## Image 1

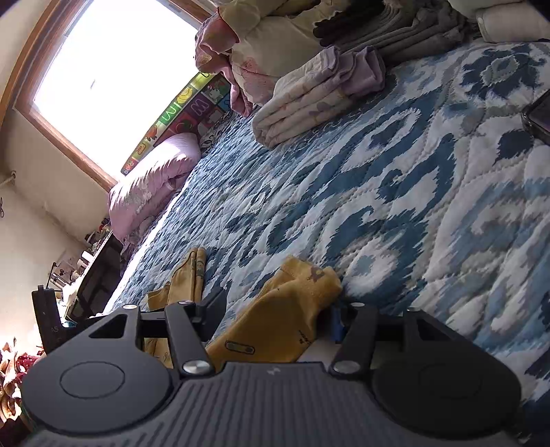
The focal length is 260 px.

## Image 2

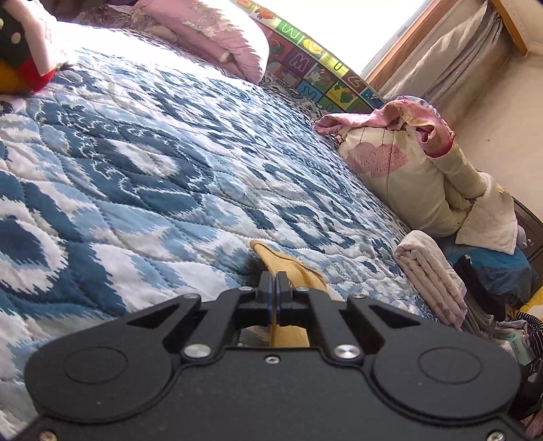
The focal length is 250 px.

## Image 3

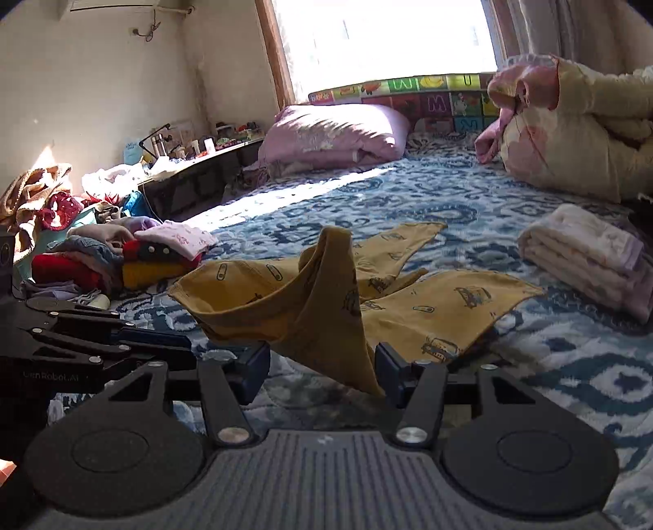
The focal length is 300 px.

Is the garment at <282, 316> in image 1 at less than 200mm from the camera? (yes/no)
Yes
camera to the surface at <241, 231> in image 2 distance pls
About 226mm
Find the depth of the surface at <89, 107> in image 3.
About 1240mm
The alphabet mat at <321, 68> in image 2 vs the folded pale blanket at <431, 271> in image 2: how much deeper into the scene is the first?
About 921mm
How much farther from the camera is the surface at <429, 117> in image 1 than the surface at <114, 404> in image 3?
109mm
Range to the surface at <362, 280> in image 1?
About 134mm
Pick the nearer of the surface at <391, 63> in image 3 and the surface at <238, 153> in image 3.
The surface at <391, 63> in image 3
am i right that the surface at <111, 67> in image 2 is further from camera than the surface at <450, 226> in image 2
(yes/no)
No
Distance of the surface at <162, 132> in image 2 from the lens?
About 264mm
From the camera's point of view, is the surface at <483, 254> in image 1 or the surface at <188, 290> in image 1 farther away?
The surface at <188, 290> in image 1
